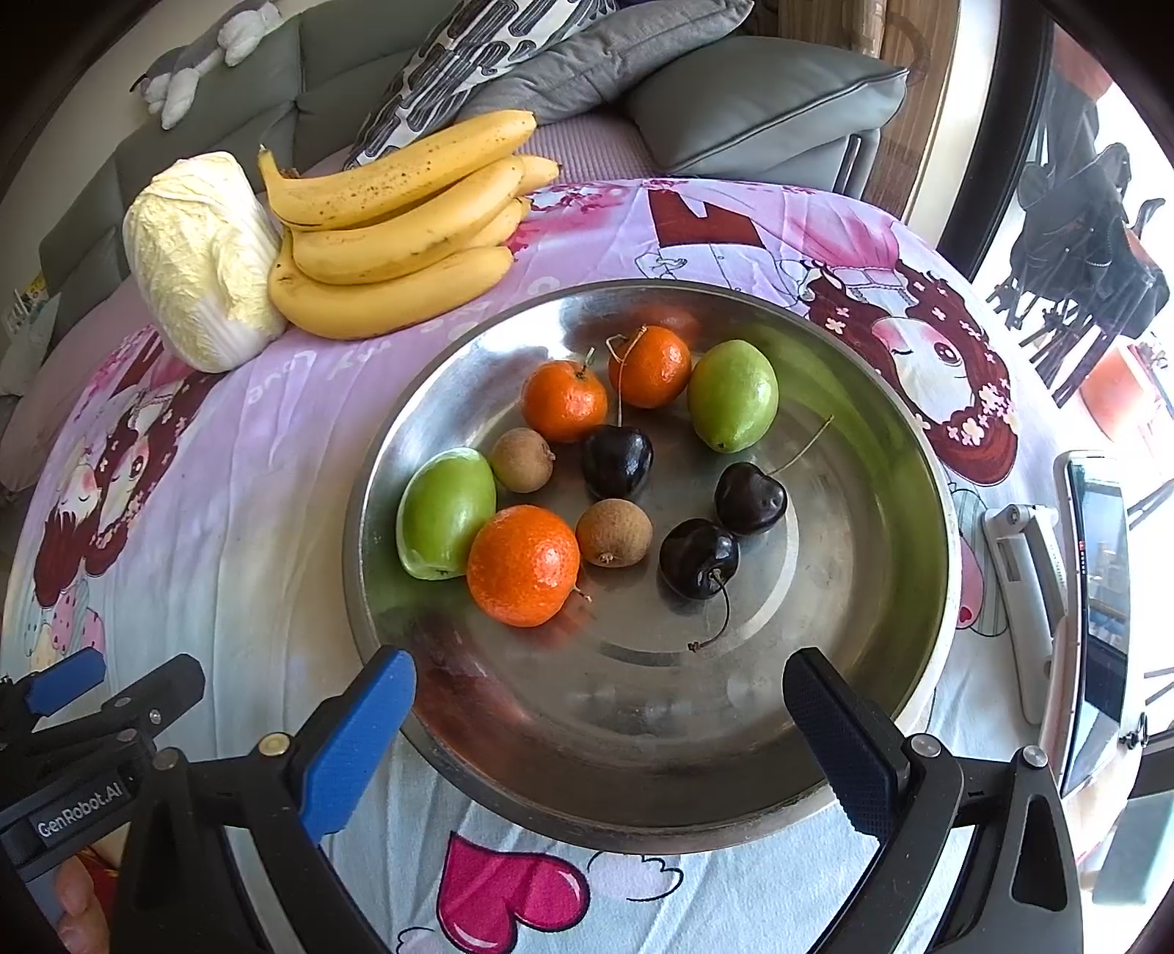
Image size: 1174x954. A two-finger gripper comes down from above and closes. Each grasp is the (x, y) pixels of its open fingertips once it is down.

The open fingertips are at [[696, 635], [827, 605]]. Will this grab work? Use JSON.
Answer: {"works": false, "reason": "misses"}

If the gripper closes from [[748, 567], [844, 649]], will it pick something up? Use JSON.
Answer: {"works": false, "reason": "finger_hits_object"}

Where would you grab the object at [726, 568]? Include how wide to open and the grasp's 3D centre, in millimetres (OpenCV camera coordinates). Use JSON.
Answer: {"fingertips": [[635, 539], [753, 597]], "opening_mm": 50, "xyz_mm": [37, 19, 164]}

